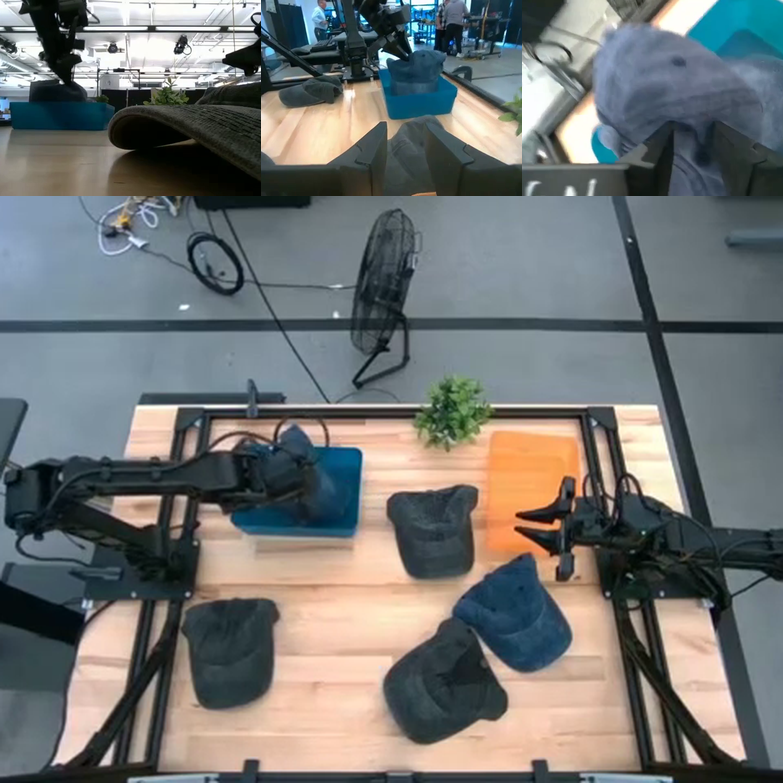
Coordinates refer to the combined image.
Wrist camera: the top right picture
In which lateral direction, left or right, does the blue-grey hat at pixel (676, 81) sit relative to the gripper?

Left.

